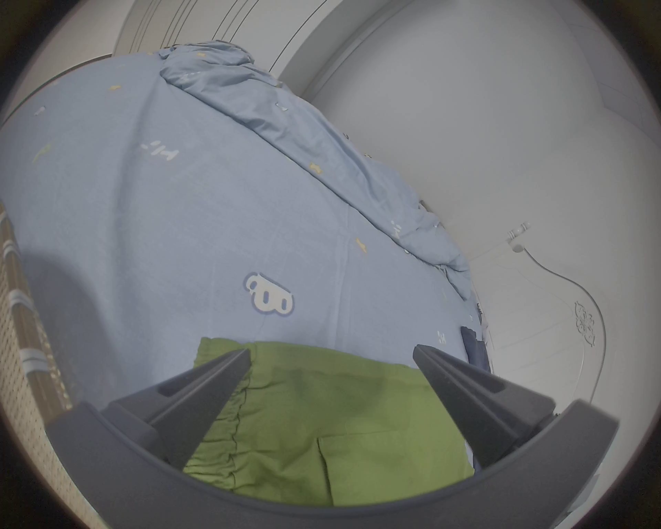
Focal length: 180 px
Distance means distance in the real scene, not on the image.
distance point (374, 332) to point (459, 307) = 578mm
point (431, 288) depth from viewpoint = 471mm
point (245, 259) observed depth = 162mm
